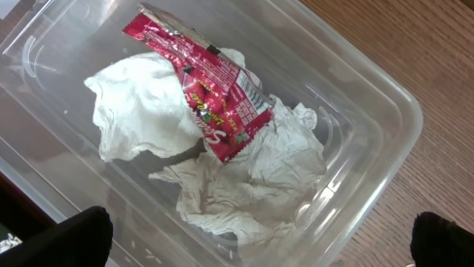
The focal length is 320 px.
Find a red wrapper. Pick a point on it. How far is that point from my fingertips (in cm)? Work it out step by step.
Where the fingertips would meet: at (259, 225), depth ~ 9.5 cm
Red wrapper: at (228, 102), depth ~ 24.9 cm
Forward = object depth - fingertip depth = 24.9 - 9.5 = 15.4 cm
Right of the fingertips ~ -2.6 cm
Down from the fingertips ~ -4.2 cm
Total distance = sqrt(forward**2 + right**2 + down**2) = sqrt(15.4**2 + (-2.6)**2 + (-4.2)**2) = 16.2 cm
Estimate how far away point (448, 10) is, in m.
0.297
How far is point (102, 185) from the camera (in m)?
0.281
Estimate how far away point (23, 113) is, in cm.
28.6
